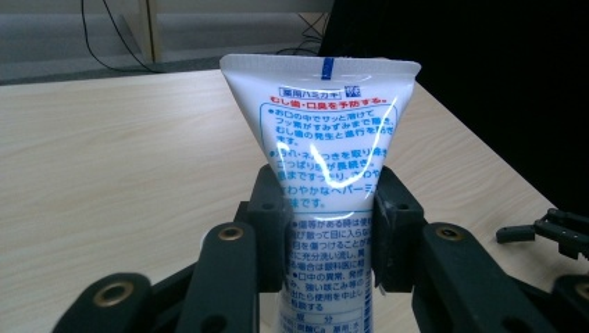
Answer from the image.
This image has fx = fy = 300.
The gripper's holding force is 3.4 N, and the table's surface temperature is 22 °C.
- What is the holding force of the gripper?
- 3.4 N
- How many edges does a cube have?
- Twelve edges
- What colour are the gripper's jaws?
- The gripper's jaws are black.
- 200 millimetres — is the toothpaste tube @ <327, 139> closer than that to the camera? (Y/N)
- Y
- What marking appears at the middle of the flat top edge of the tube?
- A short, dark blue vertical bar appears there.
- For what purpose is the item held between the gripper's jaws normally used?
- Cleaning teeth
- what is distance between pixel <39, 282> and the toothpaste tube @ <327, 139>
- 275 millimetres
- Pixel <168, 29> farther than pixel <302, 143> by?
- 1373 millimetres
